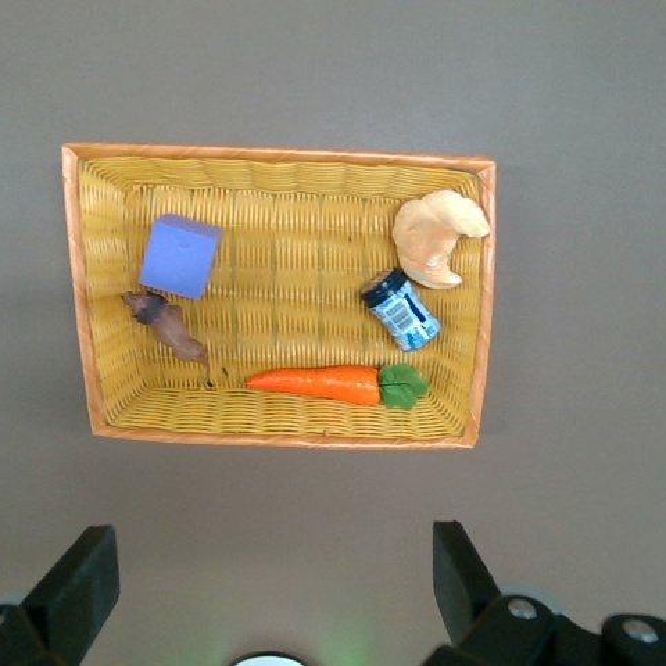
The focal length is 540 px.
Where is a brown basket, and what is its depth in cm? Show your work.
Position in the image: (304, 215)
Endpoints: (74, 291), (491, 303)
Size in the image = sqrt((491 - 74)^2 + (303 - 291)^2) = 417 px
Physical size: about 39.2 cm
Depth = focal length * physical size / size in the image = 540 * 39.2 / 417 = 50.8 cm
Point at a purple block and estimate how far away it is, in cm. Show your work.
Position in the image: (181, 249)
Endpoints: (148, 247), (212, 265)
Size in the image = sqrt((212 - 148)^2 + (265 - 247)^2) = 66 px
Physical size: about 6.0 cm
Depth = focal length * physical size / size in the image = 540 * 6.0 / 66 = 49.1 cm
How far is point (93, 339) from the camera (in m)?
0.512
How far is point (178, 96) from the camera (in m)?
0.525
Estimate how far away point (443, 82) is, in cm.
52.5
